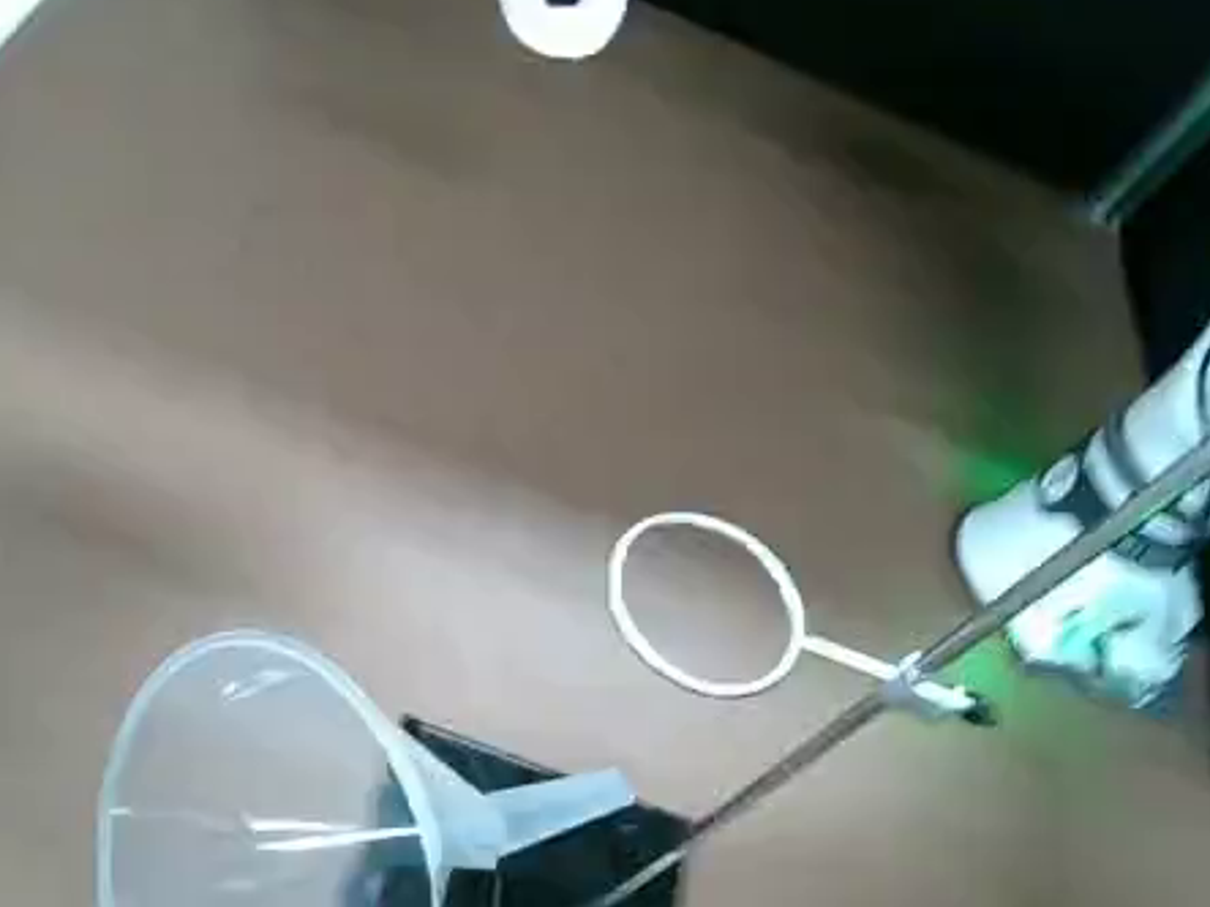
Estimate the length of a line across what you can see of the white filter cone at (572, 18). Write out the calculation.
Actual size ≈ 6.9 cm
Endpoints: (504, 16), (621, 20)
Apparent size = √((621 − 504)² + (20 − 16)²) = 117 px
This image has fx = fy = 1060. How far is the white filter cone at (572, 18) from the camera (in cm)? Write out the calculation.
Depth = focal length × actual size / apparent size = 1060 × 6.9 / 117 = 62.5 cm
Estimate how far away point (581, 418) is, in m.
0.890
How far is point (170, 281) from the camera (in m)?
0.853
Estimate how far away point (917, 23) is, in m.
1.210
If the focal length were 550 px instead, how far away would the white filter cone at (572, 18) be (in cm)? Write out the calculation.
Depth = focal length × actual size / apparent size = 550 × 6.9 / 117 = 32.4 cm
